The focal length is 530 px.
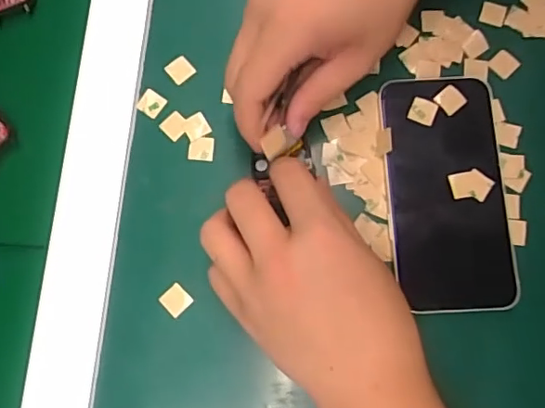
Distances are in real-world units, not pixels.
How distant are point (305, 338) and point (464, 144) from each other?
0.537ft

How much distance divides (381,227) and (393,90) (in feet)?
0.29

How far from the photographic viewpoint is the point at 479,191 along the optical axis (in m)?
0.32

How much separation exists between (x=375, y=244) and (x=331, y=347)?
8.9 cm

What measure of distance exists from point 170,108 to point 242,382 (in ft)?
0.91

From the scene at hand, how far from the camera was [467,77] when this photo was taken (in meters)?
0.35

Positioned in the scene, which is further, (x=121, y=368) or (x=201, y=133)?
(x=121, y=368)

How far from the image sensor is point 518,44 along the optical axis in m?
0.35

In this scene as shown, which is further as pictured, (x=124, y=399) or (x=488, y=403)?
(x=124, y=399)

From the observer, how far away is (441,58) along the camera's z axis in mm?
349

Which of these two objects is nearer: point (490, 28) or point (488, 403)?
point (488, 403)

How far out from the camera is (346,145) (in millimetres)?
340

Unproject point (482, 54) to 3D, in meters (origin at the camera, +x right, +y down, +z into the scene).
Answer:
(0.139, -0.099, 0.351)

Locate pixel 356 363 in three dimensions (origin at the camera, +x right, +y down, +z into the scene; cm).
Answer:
(4.1, 7.7, 25.5)

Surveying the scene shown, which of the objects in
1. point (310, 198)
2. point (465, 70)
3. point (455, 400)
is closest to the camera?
point (310, 198)

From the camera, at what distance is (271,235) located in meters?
0.26

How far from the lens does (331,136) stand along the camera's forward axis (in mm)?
342

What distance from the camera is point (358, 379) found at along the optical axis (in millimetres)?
257

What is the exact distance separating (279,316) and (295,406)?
0.08 meters

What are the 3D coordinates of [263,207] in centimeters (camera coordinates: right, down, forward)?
(-0.5, 0.2, 26.9)

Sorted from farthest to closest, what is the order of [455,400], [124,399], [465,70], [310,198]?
[124,399] > [465,70] > [455,400] > [310,198]

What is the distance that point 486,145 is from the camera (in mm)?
331

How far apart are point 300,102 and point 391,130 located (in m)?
0.06
